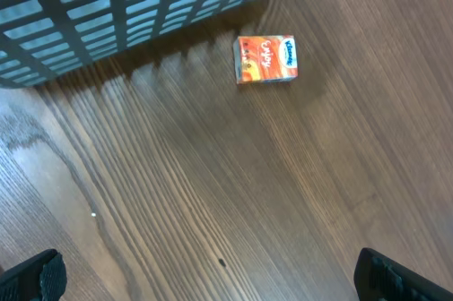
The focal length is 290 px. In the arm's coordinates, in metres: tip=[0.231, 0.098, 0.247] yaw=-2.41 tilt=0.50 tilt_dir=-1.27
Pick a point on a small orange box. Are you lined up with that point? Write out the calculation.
Small orange box: at (265, 53)
Where the gripper would land: (160, 189)
Gap right in the image: about 0.118 m
Gap up in the image: about 0.163 m
Image right, in the arm's axes = (cos(yaw), sin(yaw)) = (cos(-2.41), sin(-2.41)) = (-0.744, -0.668)
Image up, in the arm's axes = (-sin(yaw), cos(yaw)) = (0.668, -0.744)
Move = gap right * image right + gap up * image up = 0.118 * (-0.744, -0.668) + 0.163 * (0.668, -0.744) = (0.021, -0.200) m
Target = tip + move = (0.231, 0.098) + (0.021, -0.200) = (0.252, -0.102) m
Length of the move = sqrt(0.021^2 + (-0.200)^2) = 0.201 m
Lined up (within 0.02 m)? 0.201 >= 0.02, so no
